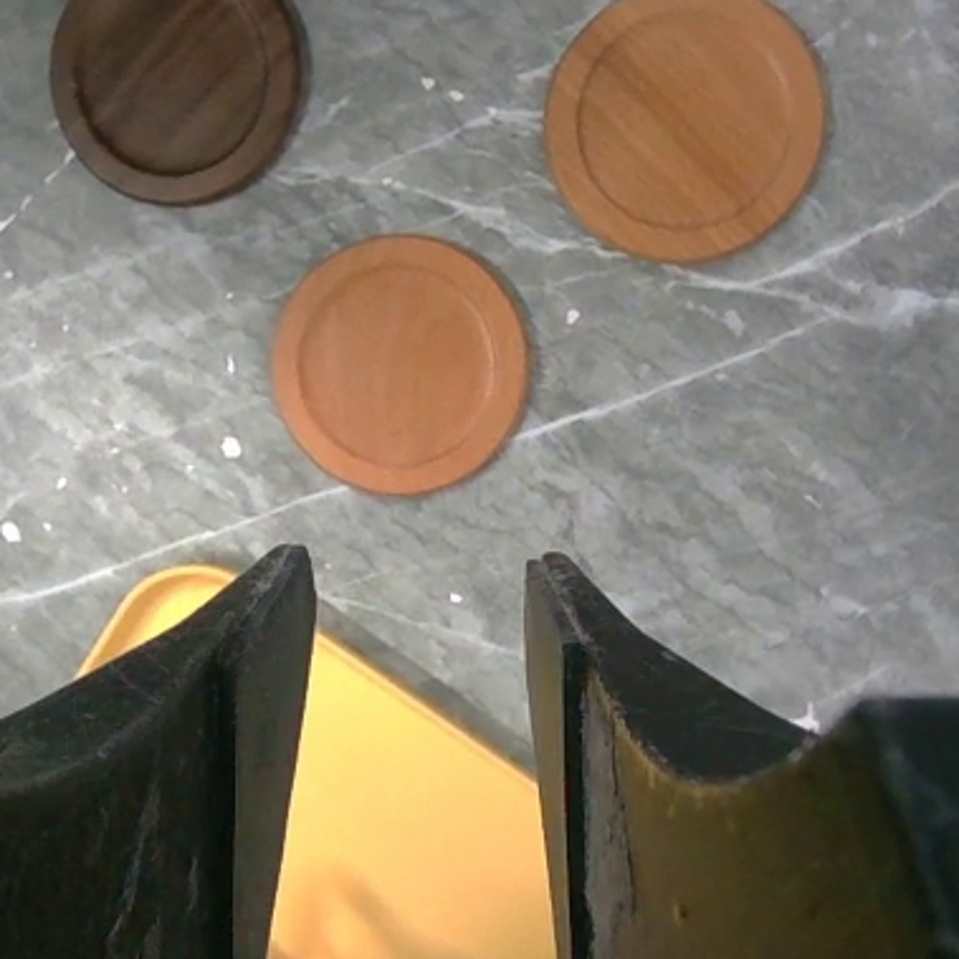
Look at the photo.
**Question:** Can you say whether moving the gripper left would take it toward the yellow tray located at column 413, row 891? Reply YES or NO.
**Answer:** YES

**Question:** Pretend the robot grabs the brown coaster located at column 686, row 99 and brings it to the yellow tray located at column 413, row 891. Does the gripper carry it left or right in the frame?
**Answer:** left

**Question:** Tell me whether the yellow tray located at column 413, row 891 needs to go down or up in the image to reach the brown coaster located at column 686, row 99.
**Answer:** up

